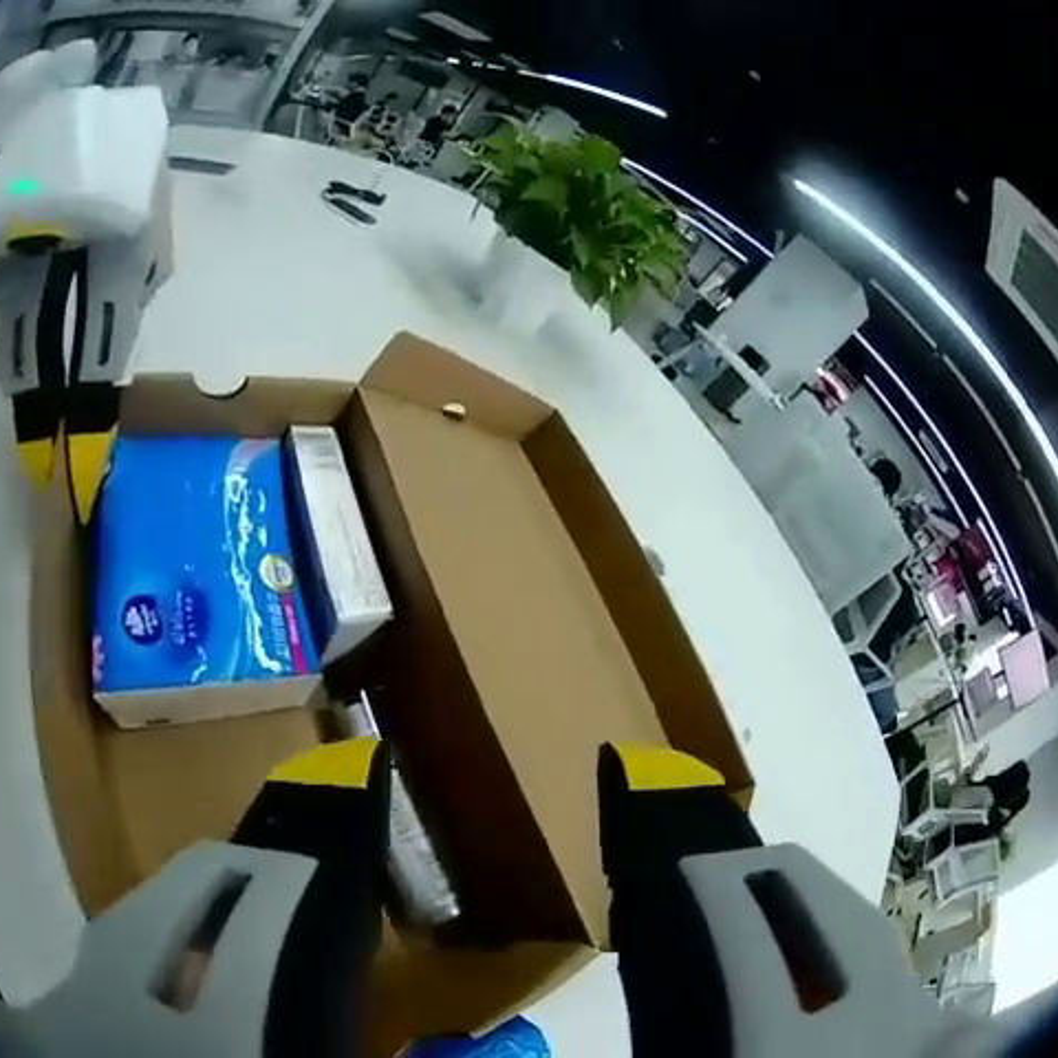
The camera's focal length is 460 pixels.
If arms enter from the left and right edges of the photo and the nearer arm always does the grasp, should the left arm take the blue soft wet-wipe pack? Answer in JSON.
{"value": "yes"}
To place a cup beside the blue soft wet-wipe pack on the side away from the green plant, should it go right or left of the blue soft wet-wipe pack in the image? Answer in JSON.
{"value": "left"}
If the screen darkens row by row starting at the bottom, which of the blue soft wet-wipe pack or the green plant goes dark first? Answer in JSON.
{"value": "the blue soft wet-wipe pack"}
After mirroring the image left-to-right, is the box @ (347, 596) on the left or right side? Answer in JSON.
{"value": "right"}
If a depth map placed the blue soft wet-wipe pack at the distance where the green plant really is, would the mapped distance for the blue soft wet-wipe pack be too high or too low? Answer in JSON.
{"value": "too high"}
Ranking the objects by how close they appear to the image's bottom edge, closest first, does the green plant rank above the blue soft wet-wipe pack? Answer in JSON.
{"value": "no"}
